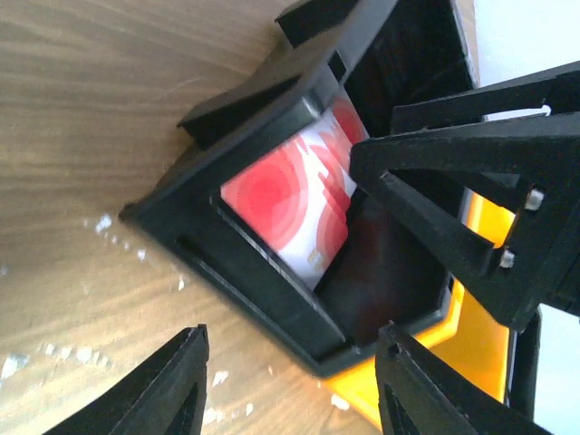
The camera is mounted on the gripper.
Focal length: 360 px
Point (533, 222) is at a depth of 3.8 inches.
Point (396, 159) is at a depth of 4.8 inches.
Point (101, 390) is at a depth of 4.9 inches.
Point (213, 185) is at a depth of 4.0 inches.
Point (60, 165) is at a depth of 4.6 inches.
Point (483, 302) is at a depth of 4.5 inches.
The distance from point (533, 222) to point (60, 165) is 5.7 inches.
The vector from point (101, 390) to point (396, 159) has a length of 5.1 inches.
